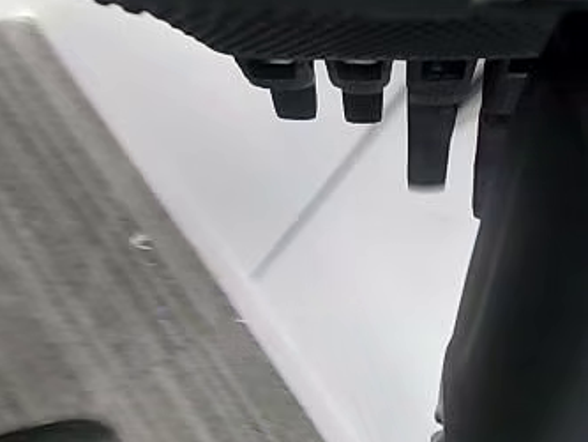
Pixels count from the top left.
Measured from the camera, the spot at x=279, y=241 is 450 mm away.
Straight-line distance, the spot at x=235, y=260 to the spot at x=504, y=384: 504 mm.
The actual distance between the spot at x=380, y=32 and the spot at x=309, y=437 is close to 610 mm.
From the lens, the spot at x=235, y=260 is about 554 mm away.
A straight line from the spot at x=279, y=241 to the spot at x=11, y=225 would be 320 mm long.
